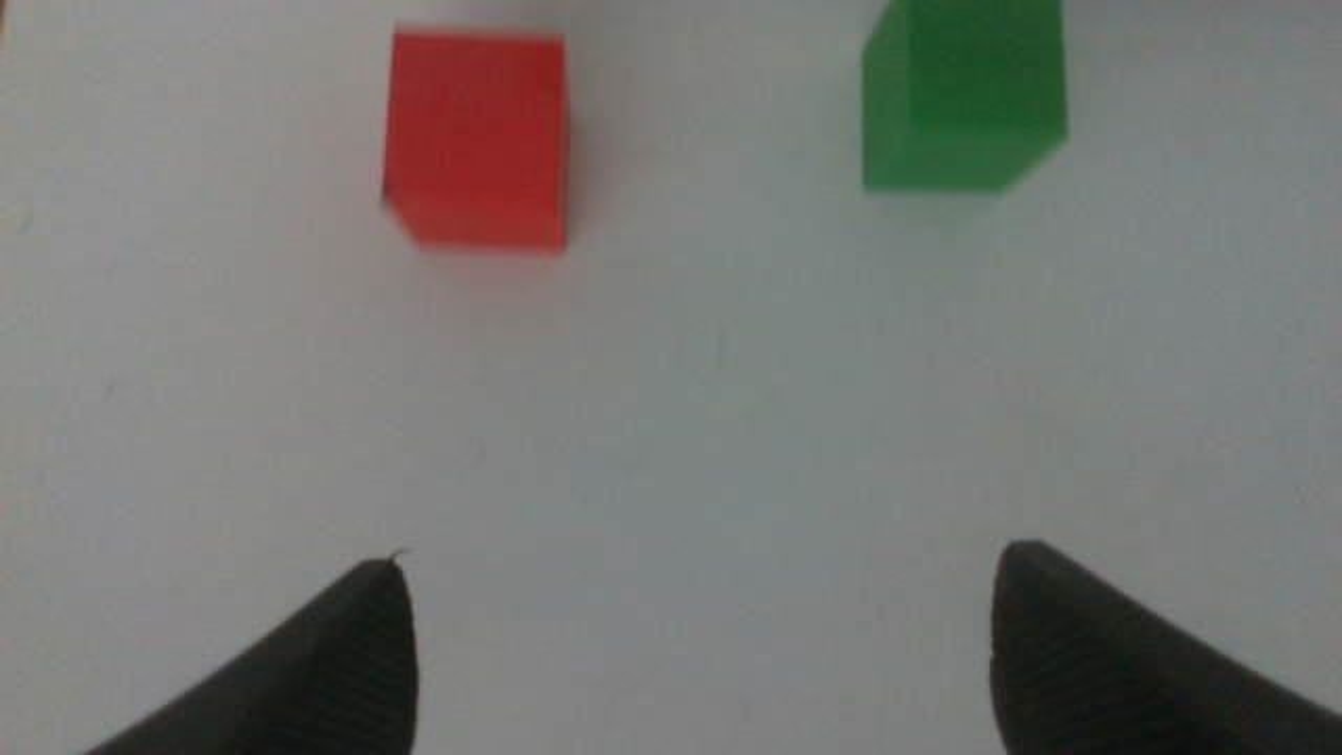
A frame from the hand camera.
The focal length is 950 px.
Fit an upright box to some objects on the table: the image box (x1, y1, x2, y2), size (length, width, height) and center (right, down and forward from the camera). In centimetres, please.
1. red cube: [384, 29, 568, 250]; [5.2, 4.9, 5.2]; [-5.6, -6.8, 29.2] cm

